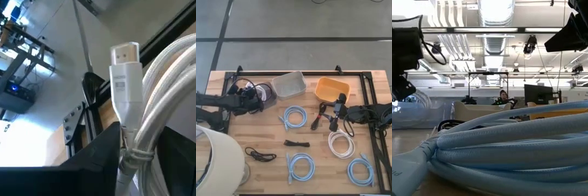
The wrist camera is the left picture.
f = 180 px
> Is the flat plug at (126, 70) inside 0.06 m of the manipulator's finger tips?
Yep
